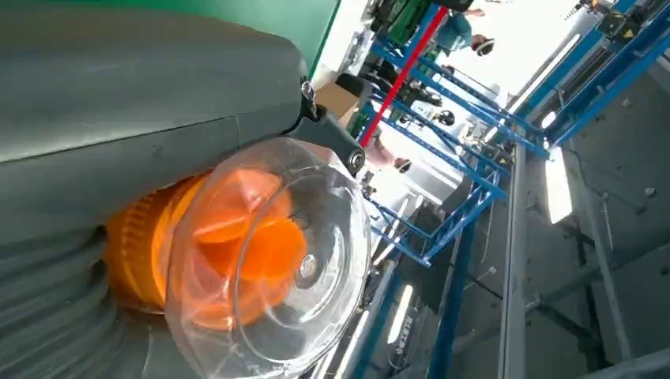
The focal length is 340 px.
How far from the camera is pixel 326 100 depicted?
3.502 ft

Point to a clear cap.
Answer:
(269, 261)
